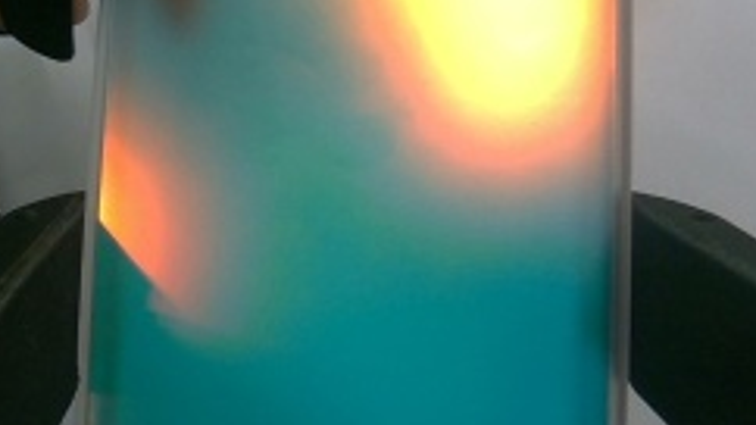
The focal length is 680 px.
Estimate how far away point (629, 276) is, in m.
0.082
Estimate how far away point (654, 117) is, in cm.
31.0
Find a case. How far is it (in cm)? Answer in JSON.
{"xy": [360, 214], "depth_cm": 8.2}
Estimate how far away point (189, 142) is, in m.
0.083
